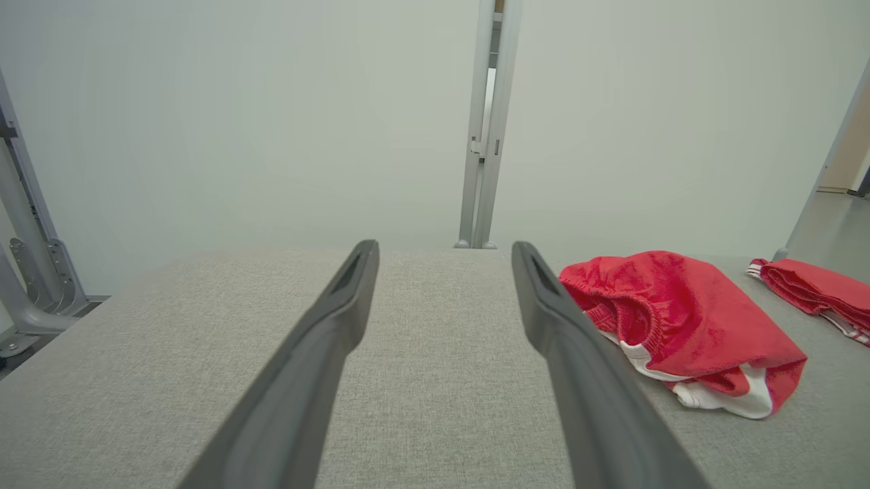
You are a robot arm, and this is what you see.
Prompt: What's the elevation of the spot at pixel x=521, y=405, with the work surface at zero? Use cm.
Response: 0.0 cm

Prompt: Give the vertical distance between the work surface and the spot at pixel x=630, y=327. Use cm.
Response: 3.3 cm

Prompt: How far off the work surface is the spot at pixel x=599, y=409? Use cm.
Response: 18.0 cm

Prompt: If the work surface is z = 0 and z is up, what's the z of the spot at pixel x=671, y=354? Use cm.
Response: 3.2 cm

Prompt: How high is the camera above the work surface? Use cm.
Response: 23.4 cm

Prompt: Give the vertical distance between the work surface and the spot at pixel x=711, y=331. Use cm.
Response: 4.9 cm

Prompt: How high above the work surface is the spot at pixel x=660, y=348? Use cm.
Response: 3.1 cm

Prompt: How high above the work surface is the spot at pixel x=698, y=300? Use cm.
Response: 6.5 cm

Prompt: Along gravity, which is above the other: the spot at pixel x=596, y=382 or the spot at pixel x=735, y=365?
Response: the spot at pixel x=596, y=382

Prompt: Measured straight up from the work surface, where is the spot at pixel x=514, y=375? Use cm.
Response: 0.0 cm

